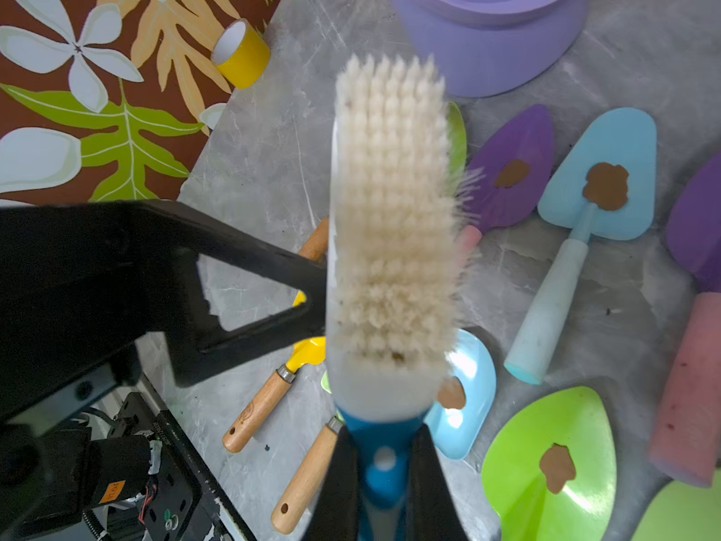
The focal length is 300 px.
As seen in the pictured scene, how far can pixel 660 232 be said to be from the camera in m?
0.202

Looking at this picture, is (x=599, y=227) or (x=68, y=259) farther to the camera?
(x=599, y=227)

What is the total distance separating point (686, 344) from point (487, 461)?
13.9 centimetres

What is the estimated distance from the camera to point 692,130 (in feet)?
0.683

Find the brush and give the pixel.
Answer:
[391,211]

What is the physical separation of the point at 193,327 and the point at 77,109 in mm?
552

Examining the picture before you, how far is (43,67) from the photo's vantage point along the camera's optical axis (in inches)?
17.02

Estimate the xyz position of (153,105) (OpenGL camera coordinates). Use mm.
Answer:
(-349, 261, -534)

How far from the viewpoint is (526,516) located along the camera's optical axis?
0.194 meters

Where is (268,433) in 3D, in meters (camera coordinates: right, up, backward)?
(-0.095, -0.158, -0.323)

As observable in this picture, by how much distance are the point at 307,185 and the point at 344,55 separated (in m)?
0.195

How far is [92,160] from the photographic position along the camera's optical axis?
49.9cm

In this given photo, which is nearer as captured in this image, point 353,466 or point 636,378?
point 353,466

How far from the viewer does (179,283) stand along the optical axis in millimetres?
113

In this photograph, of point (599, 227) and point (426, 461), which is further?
point (599, 227)

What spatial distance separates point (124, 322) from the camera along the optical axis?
0.112 metres

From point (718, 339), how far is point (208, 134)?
2.396ft

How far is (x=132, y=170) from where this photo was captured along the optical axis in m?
0.541
